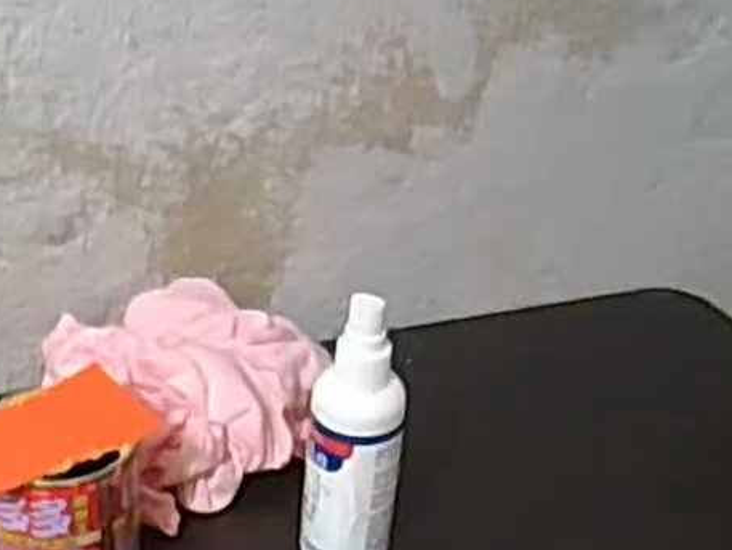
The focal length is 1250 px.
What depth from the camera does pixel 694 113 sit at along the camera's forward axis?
75.4 centimetres

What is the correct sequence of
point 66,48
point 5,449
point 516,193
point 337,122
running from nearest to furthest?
point 5,449, point 66,48, point 337,122, point 516,193

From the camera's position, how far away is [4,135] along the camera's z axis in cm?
58.4

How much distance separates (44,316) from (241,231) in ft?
0.364

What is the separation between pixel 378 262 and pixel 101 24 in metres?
0.209

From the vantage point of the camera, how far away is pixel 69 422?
1.657 ft

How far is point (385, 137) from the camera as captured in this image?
67.3 centimetres

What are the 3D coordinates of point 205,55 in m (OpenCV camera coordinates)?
(-0.078, -0.106, 0.608)

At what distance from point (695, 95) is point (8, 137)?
15.78 inches

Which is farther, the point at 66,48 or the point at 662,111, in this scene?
the point at 662,111

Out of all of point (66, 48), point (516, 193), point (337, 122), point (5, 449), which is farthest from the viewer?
point (516, 193)

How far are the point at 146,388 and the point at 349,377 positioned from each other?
0.387ft

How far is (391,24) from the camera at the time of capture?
2.110 feet

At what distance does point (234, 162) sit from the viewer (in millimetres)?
641

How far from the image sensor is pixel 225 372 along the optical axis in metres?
0.576

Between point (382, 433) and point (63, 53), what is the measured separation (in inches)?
9.15

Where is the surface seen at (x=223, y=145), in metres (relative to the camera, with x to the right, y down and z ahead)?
(-0.072, -0.066, 0.634)

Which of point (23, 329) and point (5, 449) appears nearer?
point (5, 449)

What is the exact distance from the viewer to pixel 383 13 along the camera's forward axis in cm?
63.8

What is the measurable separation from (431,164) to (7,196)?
9.04 inches

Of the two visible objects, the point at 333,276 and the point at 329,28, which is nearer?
the point at 329,28

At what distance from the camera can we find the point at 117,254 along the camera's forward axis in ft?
2.089

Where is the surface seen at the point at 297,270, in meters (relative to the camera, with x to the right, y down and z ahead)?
(-0.038, -0.003, 0.689)
